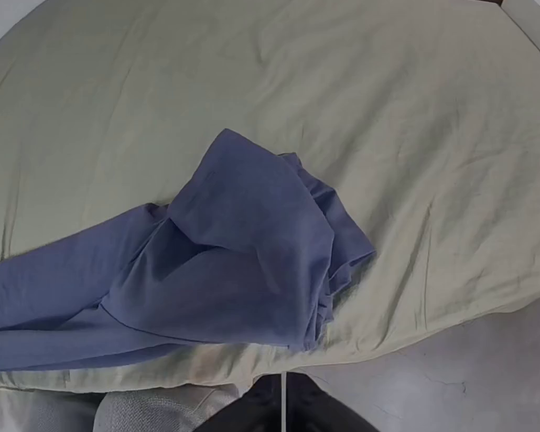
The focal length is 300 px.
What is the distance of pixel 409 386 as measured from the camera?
56.6 centimetres

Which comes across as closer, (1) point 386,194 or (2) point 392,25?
(1) point 386,194

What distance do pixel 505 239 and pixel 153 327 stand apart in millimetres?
306

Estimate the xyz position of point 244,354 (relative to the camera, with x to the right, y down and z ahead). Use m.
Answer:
(-0.022, 0.112, 0.224)

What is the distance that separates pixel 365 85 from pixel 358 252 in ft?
0.620

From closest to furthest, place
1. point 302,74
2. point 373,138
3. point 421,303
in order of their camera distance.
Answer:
point 421,303 < point 373,138 < point 302,74

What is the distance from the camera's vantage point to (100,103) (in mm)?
353

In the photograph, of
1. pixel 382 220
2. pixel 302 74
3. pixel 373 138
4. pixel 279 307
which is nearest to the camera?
pixel 279 307

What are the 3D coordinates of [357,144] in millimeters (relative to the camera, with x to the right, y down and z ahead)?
(81, -69, 269)

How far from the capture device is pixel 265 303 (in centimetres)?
16.8

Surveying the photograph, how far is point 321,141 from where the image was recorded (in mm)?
276

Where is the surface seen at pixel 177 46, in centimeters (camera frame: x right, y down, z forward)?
(-12.7, -23.7, 36.3)

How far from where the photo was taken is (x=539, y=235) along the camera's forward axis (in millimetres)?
210

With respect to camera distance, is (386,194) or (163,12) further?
(163,12)

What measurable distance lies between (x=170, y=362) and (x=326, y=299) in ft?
0.491

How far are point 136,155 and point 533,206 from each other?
420 millimetres

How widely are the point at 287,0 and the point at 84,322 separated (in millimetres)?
475

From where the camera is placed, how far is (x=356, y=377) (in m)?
0.598

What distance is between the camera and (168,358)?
0.760ft

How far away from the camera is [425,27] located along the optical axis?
0.317 meters

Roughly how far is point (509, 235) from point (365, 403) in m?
0.553

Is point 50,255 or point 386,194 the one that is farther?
point 50,255

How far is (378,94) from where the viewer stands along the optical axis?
286 millimetres
